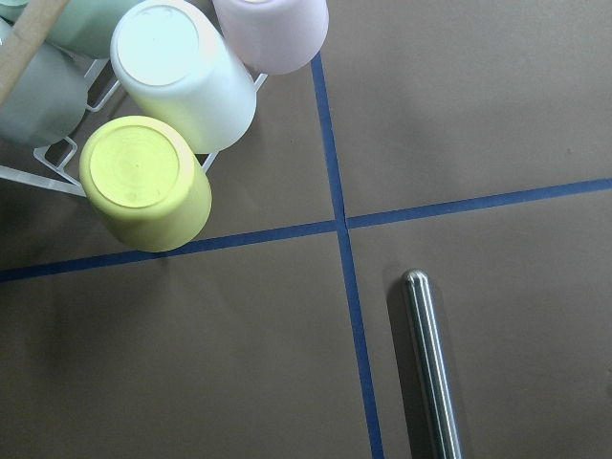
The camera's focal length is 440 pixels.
**Is `depth(the cup at (143, 179)) - depth(the metal rod at (417, 291))` positive or negative?**
negative

**To bring the metal rod at (417, 291) to the middle of the view, should the viewport pan right or left?**
right

**One person says the metal rod at (417, 291) is left of the cup at (143, 179) in the camera view; another says right. Which word did the correct person use: right or left?**
right

**If a depth map placed the cup at (143, 179) at the distance where the metal rod at (417, 291) really is, would the mapped distance for the cup at (143, 179) be too low or too high?**
too high

**Which side of the cup at (143, 179) do I nudge, left or right, so it ends up closer to the middle of the image?**
left

**If the image is read out row by row starting from the top, is the metal rod at (417, 291) reached after the cup at (143, 179)?**
yes

